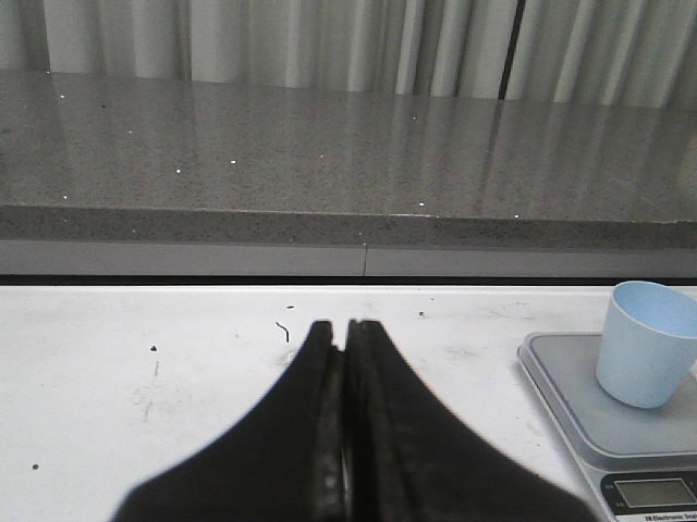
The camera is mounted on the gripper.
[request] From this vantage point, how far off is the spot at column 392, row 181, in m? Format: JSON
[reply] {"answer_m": 0.688}
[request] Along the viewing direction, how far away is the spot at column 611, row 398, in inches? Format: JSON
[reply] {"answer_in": 17.5}
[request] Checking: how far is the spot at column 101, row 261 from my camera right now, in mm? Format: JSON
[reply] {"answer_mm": 591}
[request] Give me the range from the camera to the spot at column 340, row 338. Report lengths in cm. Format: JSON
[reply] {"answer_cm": 54.9}
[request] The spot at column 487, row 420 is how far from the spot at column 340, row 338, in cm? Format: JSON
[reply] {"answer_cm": 16.3}
